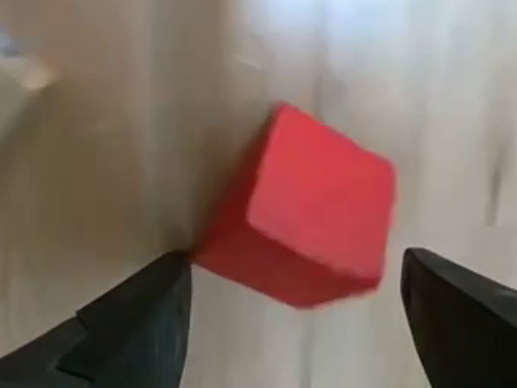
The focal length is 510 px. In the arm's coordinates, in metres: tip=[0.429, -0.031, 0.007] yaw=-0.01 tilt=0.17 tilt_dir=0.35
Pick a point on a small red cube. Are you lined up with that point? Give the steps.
Small red cube: at (299, 230)
Going straight down, the gripper lands at: (304, 271)
Error right in the image ≈ -0.004 m
Error up in the image ≈ 0.015 m
Image right, in the arm's axes = (cos(yaw), sin(yaw)) = (cos(-0.01), sin(-0.01)) = (1.000, -0.010)
Image up, in the arm's axes = (-sin(yaw), cos(yaw)) = (0.010, 1.000)
Move = error right * image right + error up * image up = -0.004 * (1.000, -0.010) + 0.015 * (0.010, 1.000) = (-0.004, 0.015) m
Goal = tip + move = (0.429, -0.031) + (-0.004, 0.015) = (0.425, -0.016) m
Length of the move = sqrt((-0.004)^2 + 0.015^2) = 0.016 m
Lined up (within 0.02 m)? 0.016 < 0.02, so yes
